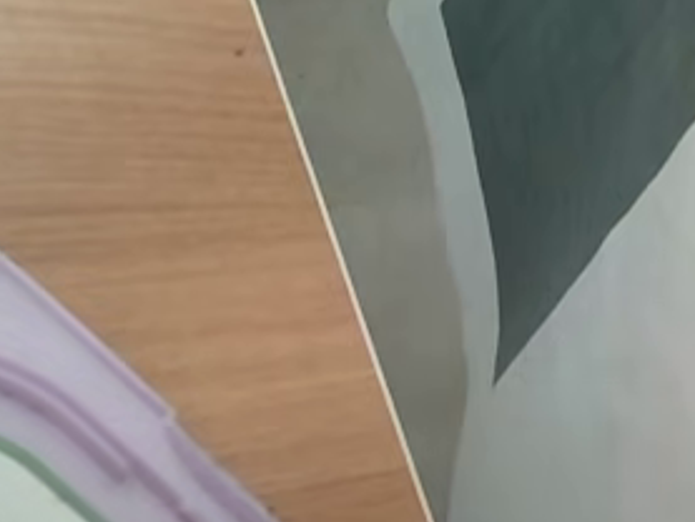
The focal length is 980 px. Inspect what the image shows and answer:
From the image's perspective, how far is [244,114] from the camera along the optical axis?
177 millimetres

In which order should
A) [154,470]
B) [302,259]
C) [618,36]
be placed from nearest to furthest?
[154,470] → [302,259] → [618,36]

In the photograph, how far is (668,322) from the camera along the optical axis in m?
0.166

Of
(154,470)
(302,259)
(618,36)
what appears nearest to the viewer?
(154,470)

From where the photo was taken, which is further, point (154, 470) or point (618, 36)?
point (618, 36)

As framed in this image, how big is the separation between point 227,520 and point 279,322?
0.111 feet

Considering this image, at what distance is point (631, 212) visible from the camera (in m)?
0.179

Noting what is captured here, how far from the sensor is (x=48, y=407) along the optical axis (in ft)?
0.472

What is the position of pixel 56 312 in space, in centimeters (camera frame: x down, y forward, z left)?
(0.8, 15.0, 4.3)

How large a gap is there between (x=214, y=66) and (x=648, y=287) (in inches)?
3.38

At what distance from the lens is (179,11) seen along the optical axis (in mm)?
182

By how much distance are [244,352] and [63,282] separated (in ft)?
0.094

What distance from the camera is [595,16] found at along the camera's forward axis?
195mm

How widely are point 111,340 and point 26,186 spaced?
0.090 ft

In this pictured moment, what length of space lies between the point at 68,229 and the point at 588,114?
10.2cm

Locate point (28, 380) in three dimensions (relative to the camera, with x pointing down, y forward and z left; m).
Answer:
(0.018, 0.145, 0.046)

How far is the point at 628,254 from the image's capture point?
17.8 cm

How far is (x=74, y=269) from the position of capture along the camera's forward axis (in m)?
0.153

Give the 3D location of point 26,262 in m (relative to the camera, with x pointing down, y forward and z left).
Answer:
(0.001, 0.152, 0.047)

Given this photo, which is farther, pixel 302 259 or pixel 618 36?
pixel 618 36

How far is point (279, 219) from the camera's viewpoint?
170mm
